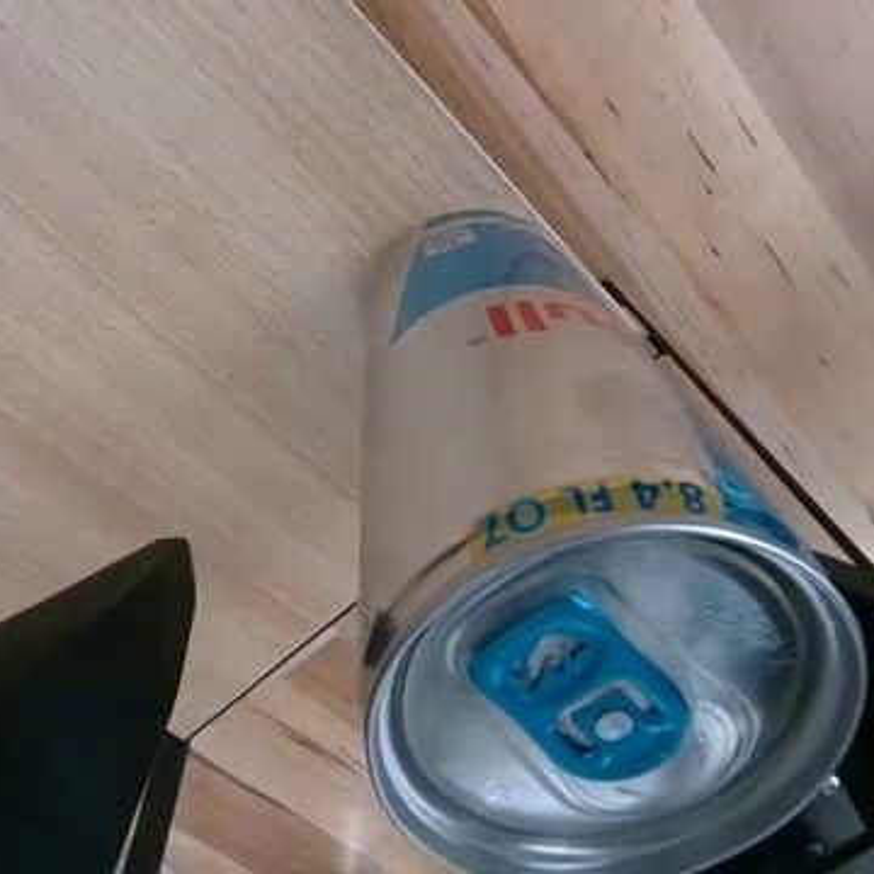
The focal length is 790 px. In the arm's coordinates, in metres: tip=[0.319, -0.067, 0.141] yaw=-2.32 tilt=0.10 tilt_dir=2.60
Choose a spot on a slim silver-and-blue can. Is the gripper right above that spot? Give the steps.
Slim silver-and-blue can: at (566, 486)
Spot straight below the gripper: (498, 571)
Error right in the image ≈ 0.003 m
Error up in the image ≈ 0.026 m
Image right, in the arm's axes = (cos(yaw), sin(yaw)) = (cos(-2.32), sin(-2.32)) = (-0.681, -0.732)
Image up, in the arm's axes = (-sin(yaw), cos(yaw)) = (0.732, -0.681)
Move = error right × image right + error up × image up = 0.003 × (-0.681, -0.732) + 0.026 × (0.732, -0.681) = (0.017, -0.020) m
Goal = tip + move = (0.319, -0.067) + (0.017, -0.020) = (0.336, -0.087) m
Length of the move = √(0.017² + (-0.020)²) = 0.026 m
Lined up (within 0.02 m)? 0.026 ≥ 0.02, so no
